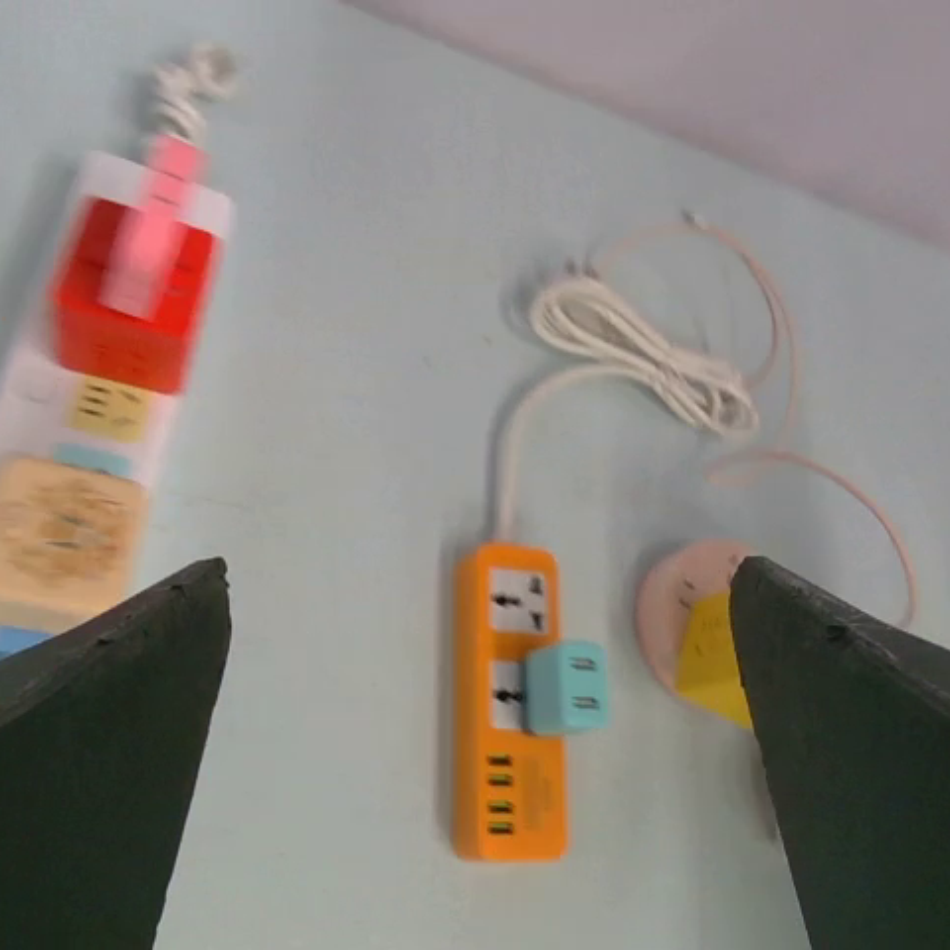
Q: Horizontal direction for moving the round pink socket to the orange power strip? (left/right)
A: left
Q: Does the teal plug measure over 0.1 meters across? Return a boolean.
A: false
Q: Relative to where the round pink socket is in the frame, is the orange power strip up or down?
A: down
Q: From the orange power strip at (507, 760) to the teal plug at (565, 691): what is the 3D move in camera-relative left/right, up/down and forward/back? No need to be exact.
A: 0.03 meters right / 0.04 meters up / 0.02 meters back
